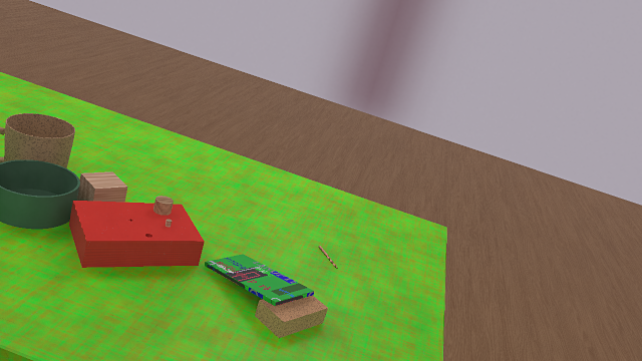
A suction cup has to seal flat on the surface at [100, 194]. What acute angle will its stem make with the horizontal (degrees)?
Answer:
1°
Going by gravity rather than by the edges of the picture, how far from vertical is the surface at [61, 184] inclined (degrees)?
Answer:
2°
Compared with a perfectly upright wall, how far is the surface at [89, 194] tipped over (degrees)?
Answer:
1°
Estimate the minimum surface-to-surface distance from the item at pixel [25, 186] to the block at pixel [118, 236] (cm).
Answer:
0.5 cm
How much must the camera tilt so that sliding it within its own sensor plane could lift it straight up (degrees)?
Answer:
21°
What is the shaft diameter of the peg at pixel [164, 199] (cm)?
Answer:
2.5 cm
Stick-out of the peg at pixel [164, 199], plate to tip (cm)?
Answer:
1.8 cm
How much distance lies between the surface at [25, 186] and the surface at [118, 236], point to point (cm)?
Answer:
21.5 cm
